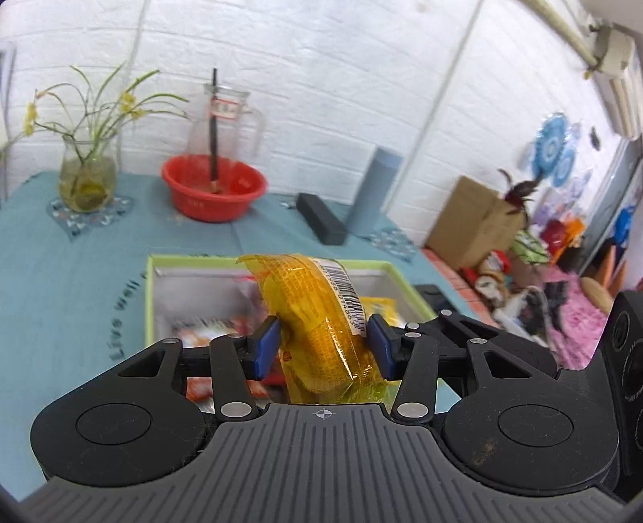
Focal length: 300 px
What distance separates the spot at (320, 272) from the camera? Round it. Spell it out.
sixteen centimetres
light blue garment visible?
no
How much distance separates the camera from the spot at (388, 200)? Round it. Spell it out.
eighty centimetres
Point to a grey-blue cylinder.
(374, 189)
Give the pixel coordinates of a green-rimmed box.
(150, 306)
